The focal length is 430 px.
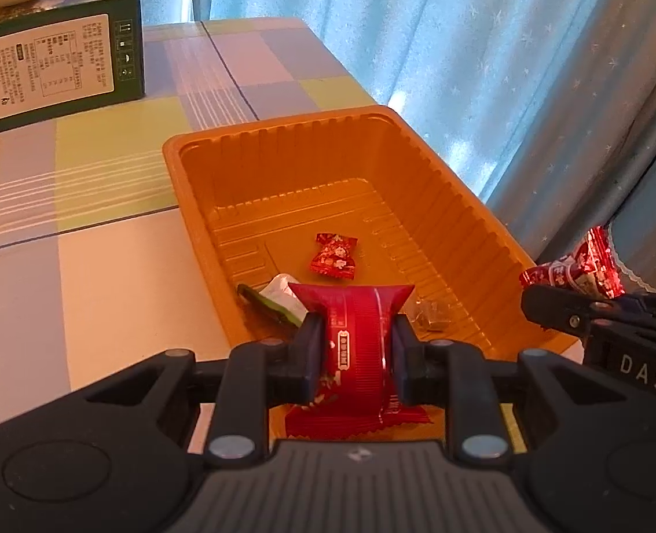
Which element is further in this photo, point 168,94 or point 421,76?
point 421,76

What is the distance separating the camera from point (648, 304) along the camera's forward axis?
0.157 meters

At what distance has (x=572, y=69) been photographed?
85.2 cm

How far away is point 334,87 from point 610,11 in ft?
2.474

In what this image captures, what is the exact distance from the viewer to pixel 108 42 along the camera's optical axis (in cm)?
36.3

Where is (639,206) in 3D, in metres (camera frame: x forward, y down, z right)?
(0.948, -0.142, 0.842)

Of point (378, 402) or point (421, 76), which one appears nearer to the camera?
point (378, 402)

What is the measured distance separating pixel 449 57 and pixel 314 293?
823 millimetres

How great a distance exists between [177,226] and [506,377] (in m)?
0.303

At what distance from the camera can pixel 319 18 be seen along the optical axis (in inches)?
27.37

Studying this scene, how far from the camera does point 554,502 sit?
0.047m

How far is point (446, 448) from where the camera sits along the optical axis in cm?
6.4

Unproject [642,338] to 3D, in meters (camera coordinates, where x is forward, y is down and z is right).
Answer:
(0.114, 0.027, 0.102)

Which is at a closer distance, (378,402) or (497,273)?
(378,402)

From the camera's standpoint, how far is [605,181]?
1.053 m

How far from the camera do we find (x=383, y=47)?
75.1 centimetres

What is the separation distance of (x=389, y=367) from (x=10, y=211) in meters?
0.362
